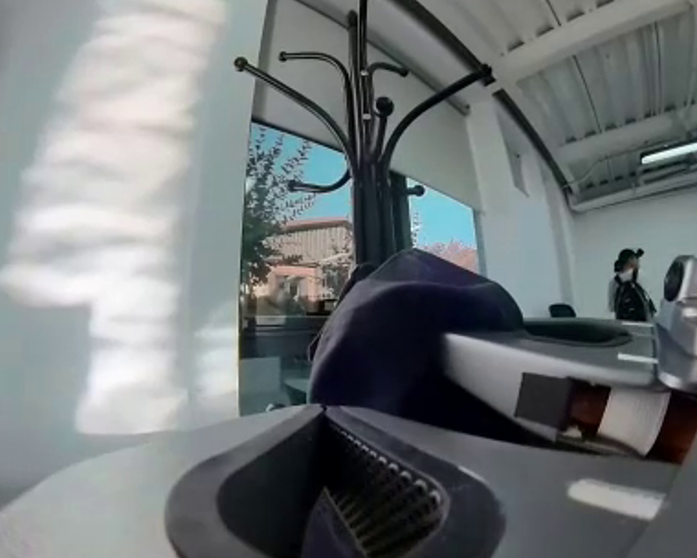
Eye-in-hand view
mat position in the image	Mat not found
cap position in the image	(404, 333)
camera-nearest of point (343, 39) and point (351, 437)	Point (351, 437)
